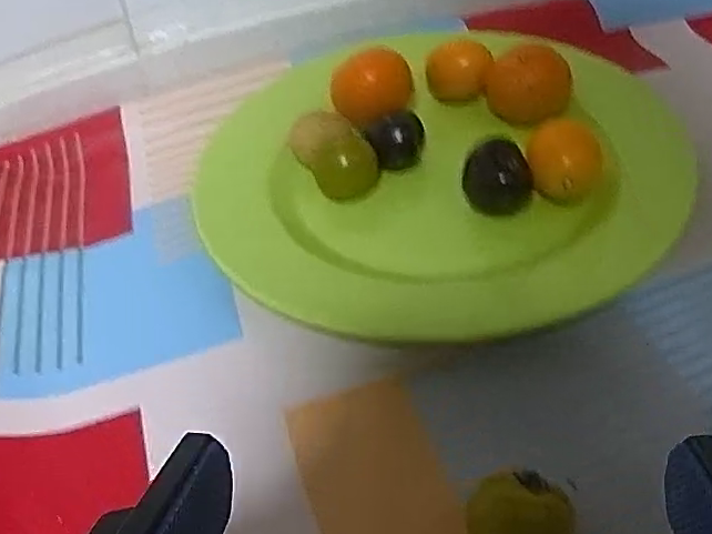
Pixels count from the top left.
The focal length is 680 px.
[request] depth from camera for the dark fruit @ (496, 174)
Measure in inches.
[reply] 10.2 in
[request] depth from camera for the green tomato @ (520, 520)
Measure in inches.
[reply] 6.5 in
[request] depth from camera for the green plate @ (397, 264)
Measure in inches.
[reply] 10.2 in
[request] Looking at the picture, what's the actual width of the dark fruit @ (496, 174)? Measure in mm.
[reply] 27 mm
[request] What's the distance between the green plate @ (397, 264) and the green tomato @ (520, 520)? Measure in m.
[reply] 0.121 m
